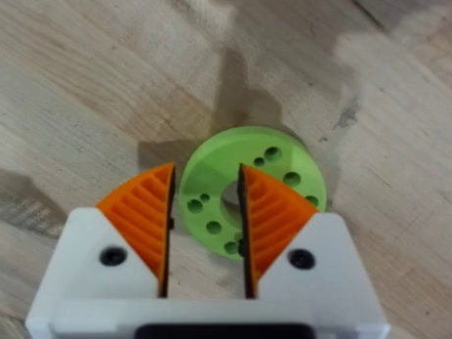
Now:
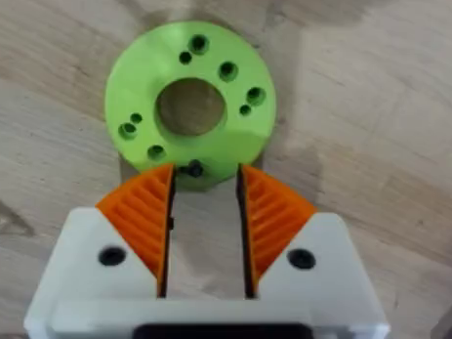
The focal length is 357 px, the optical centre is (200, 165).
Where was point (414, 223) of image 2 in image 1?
[420, 312]
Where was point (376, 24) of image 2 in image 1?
[432, 145]
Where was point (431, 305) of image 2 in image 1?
out of view
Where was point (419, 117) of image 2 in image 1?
[448, 227]
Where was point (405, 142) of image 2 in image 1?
[431, 244]
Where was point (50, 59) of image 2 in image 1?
[145, 109]
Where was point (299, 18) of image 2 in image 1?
[368, 124]
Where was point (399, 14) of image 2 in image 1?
out of view
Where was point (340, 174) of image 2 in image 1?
[366, 257]
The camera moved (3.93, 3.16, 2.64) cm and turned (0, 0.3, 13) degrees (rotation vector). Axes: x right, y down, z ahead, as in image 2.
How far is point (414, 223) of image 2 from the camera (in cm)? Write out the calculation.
In image 1: (420, 312)
Lens distortion: small
Corrected for the turn = (420, 312) rotated by (0, -0.3, -13) degrees = (445, 259)
Shift in y = 259 - 223 = 36 px
Pixels from centre = 259 - 165 = 94 px
Depth = (focal length * move down - pixels from centre * move ahead) / shift = (357 * 3.16 - 94 * 2.64) / 36 = (1128.12 - 248.16) / 36 = 879.96 / 36 = 24.4 cm
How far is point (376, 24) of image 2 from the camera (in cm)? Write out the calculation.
In image 1: (432, 145)
Lens distortion: small
Corrected for the turn = (432, 145) rotated by (0, -0.3, -13) degrees = (419, 94)
Shift in y = 94 - 24 = 70 px
Pixels from centre = 94 - 165 = -71 px
Depth = (focal length * move down - pixels from centre * move ahead) / shift = (357 * 3.16 - (-71) * 2.64) / 70 = (1128.12 - (-187.44)) / 70 = 1315.56 / 70 = 18.8 cm
